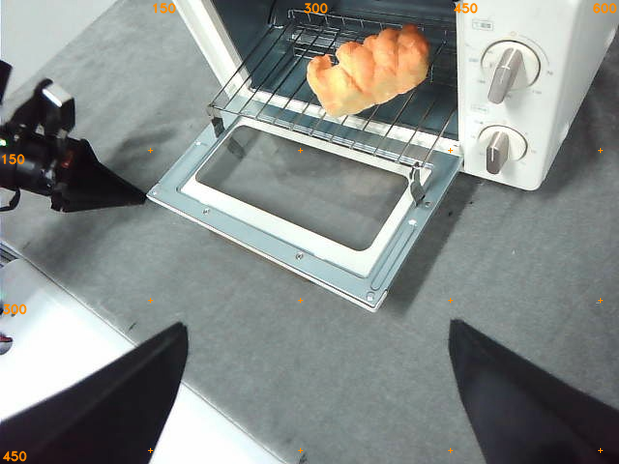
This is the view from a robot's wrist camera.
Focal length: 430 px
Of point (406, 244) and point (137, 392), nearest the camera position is point (137, 392).
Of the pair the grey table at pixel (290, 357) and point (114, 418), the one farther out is the grey table at pixel (290, 357).
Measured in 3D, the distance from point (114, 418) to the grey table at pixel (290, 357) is 30.4 cm.
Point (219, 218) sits 43.9 cm from the camera.
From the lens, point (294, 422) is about 35.1 cm away.
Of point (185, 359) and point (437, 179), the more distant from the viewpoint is point (437, 179).
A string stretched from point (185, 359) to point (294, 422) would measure 25.8 cm.
